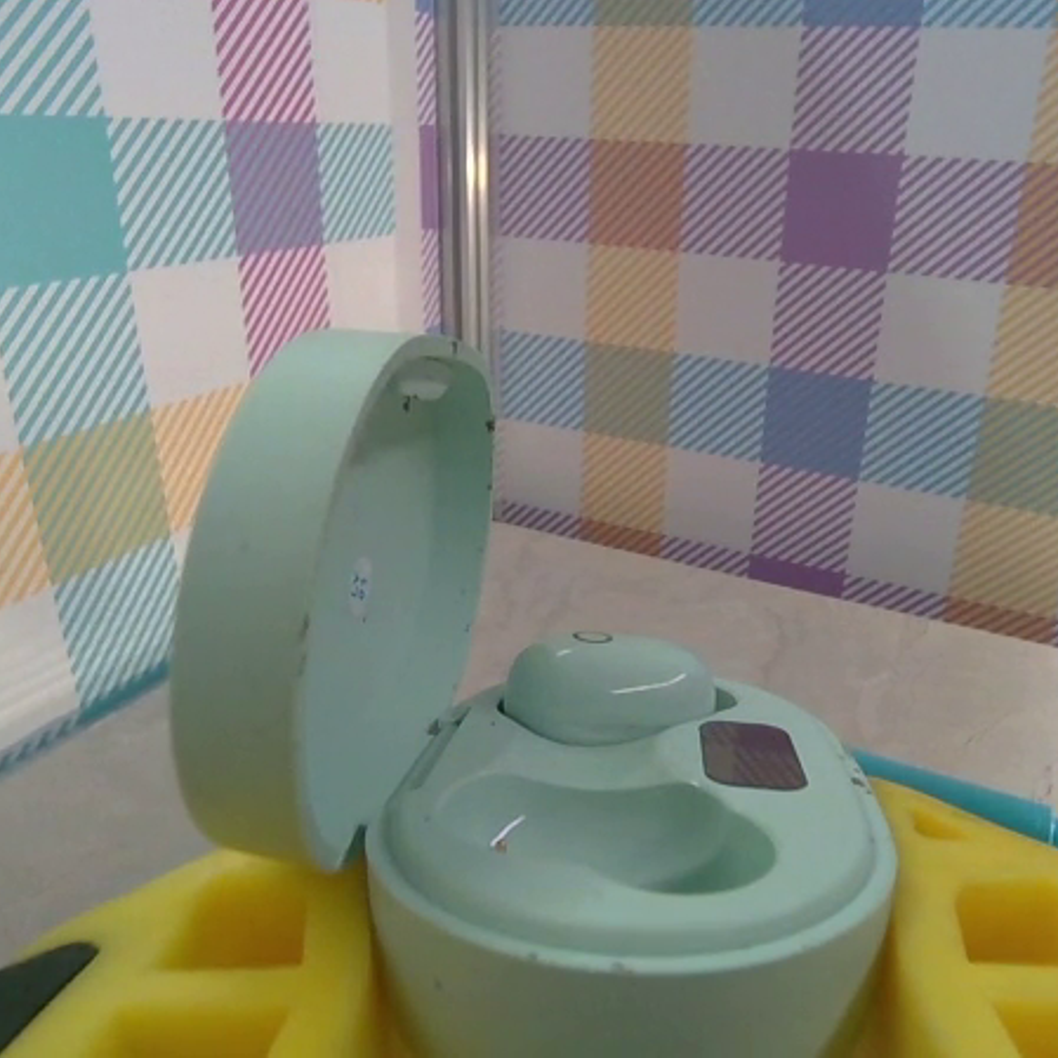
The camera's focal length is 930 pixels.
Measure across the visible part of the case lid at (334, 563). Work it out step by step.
Physical size ≈ 3.6 cm
Edge pixels: (276, 856), (381, 334)
Size in the image = √((381 - 276)² + (856 - 334)²) = 532 px
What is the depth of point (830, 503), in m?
0.812
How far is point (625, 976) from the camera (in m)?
0.051
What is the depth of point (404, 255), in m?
0.812
